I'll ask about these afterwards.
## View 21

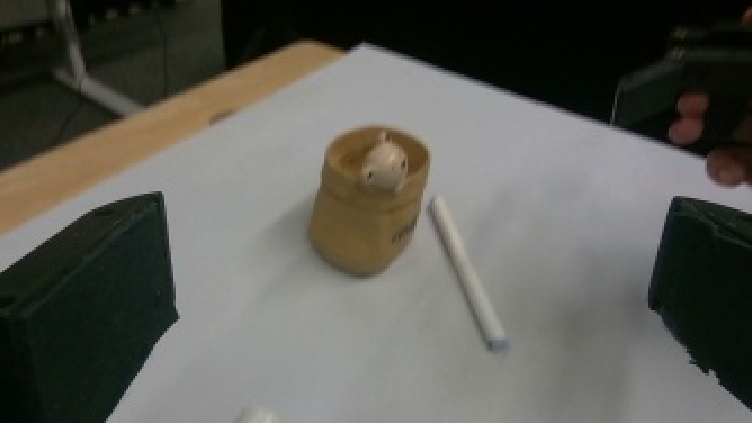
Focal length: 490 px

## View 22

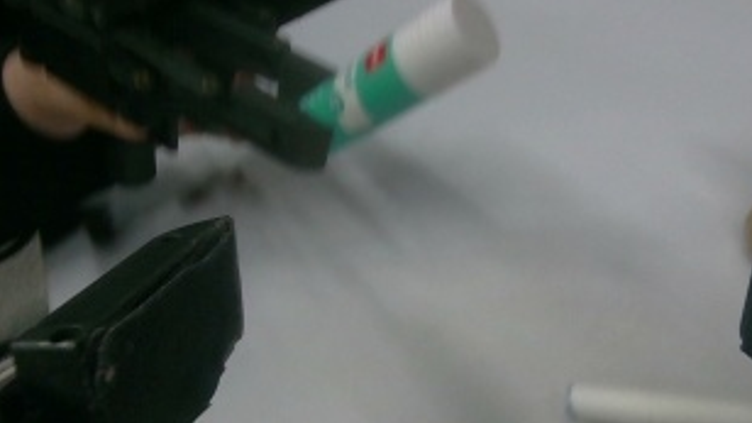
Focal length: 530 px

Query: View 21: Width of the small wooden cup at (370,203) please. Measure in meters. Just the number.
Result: 0.071
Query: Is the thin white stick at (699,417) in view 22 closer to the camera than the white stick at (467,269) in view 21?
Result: yes
